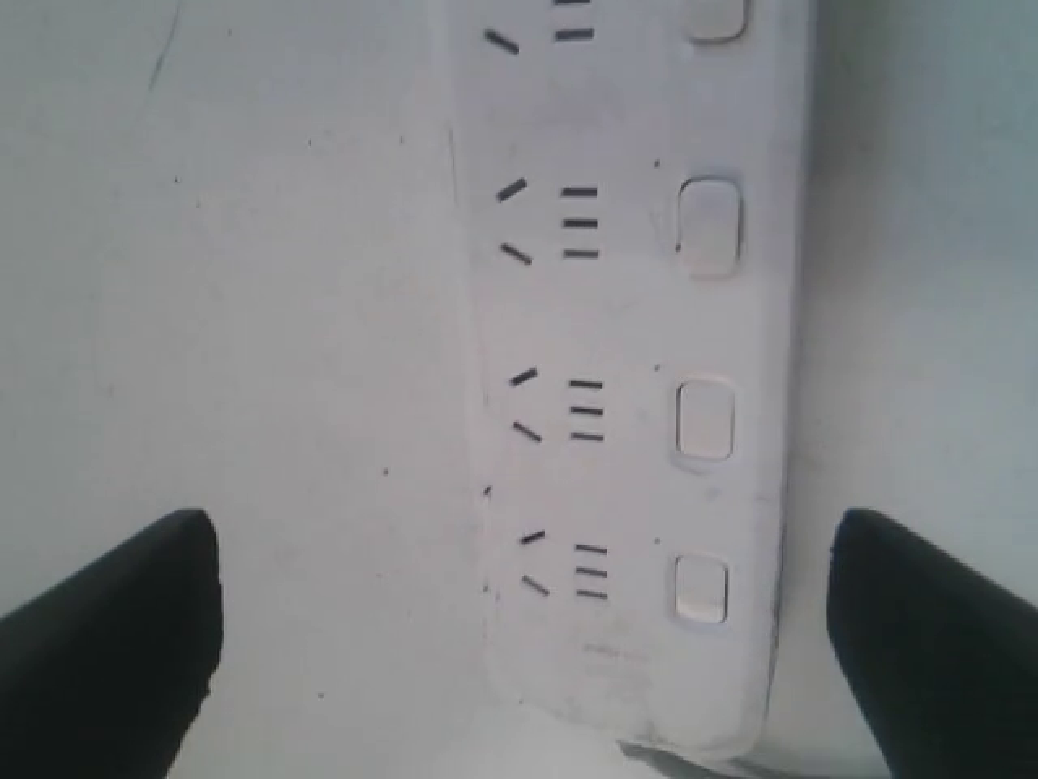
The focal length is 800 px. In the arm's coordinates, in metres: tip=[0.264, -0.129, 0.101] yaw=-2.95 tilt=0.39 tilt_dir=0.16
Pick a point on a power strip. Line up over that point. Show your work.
Power strip: pixel (628, 133)
Where the gripper would land: (622, 425)
Error right in the picture ≈ -0.002 m
Error up in the picture ≈ 0.059 m
Picture right, in the arm's axes = (cos(yaw), sin(yaw)) = (cos(-2.95), sin(-2.95)) = (-0.982, -0.190)
Picture up, in the arm's axes = (-sin(yaw), cos(yaw)) = (0.190, -0.982)
Move = error right * picture right + error up * picture up = -0.002 * (-0.982, -0.190) + 0.059 * (0.190, -0.982) = (0.013, -0.058) m
Goal = tip + move = (0.264, -0.129) + (0.013, -0.058) = (0.277, -0.187) m
Distance to move = sqrt(0.013^2 + (-0.058)^2) = 0.059 m
Lined up to begin with (within 0.02 m)? 0.059 >= 0.02, so no
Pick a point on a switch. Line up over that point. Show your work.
Switch: pixel (701, 576)
Where the gripper would land: (622, 425)
Error right in the picture ≈ 0.018 m
Error up in the picture ≈ -0.033 m
Picture right, in the arm's axes = (cos(yaw), sin(yaw)) = (cos(-2.95), sin(-2.95)) = (-0.982, -0.190)
Picture up, in the arm's axes = (-sin(yaw), cos(yaw)) = (0.190, -0.982)
Move = error right * picture right + error up * picture up = 0.018 * (-0.982, -0.190) + (-0.033) * (0.190, -0.982) = (-0.024, 0.029) m
Goal = tip + move = (0.264, -0.129) + (-0.024, 0.029) = (0.240, -0.100) m
Distance to move = sqrt((-0.024)^2 + 0.029^2) = 0.038 m
Lined up to begin with (within 0.02 m)? 0.038 >= 0.02, so no
